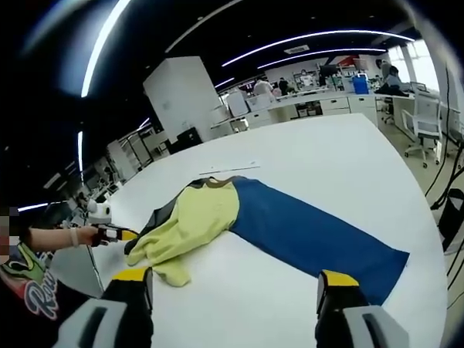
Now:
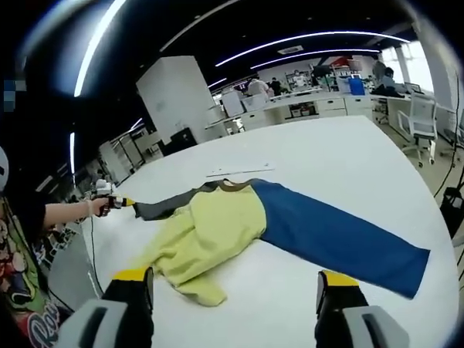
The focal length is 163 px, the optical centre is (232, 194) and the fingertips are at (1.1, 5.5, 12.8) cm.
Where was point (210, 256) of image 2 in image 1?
[180, 242]
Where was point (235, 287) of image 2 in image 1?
[199, 271]
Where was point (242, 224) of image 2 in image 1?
[215, 216]
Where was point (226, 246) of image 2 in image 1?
[196, 234]
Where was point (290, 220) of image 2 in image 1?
[259, 214]
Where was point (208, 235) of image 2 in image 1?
[184, 225]
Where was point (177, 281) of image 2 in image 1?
[154, 262]
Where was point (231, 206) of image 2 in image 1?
[210, 200]
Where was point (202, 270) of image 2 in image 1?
[174, 254]
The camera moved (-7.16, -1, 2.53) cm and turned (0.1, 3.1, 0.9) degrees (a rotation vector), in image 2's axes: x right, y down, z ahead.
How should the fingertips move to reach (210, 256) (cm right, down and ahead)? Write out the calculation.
Same point in image 1: (180, 242)
Lens distortion: small
With the camera's turn undone = (180, 242) rotated by (-0.1, -3.1, -0.9) degrees = (171, 244)
Parallax in x = 171 − 210 = -39 px
Pixels from centre = 171 − 232 = -61 px
Depth = (focal length × move right − pixels from centre × move ahead) ÷ parallax = (163 × (-7.16) − (-61) × 2.53) ÷ (-39) = (-1167.08 − (-154.33)) ÷ (-39) = -1012.75 ÷ (-39) = 26.0 cm
Right of the camera ≈ -3.8 cm
Down from the camera ≈ 10.4 cm
Offset = (right, down, depth) − fingertips = (-3.8, 10.4, 26.0) − (1.1, 5.5, 12.8) = (-4.9, 4.9, 13.2) cm
Between the fingers? no
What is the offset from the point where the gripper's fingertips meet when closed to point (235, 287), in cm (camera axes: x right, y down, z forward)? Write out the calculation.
Same point in image 1: (199, 271)
Lens distortion: too large to triangulate
Depth by eye ≈ 22.3 cm
Right of the camera ≈ 0.4 cm
Down from the camera ≈ 14.3 cm
Offset = (right, down, depth) − fingertips = (0.4, 14.3, 22.3) − (1.1, 5.5, 12.8) = (-0.7, 8.8, 9.5) cm
Between the fingers? no
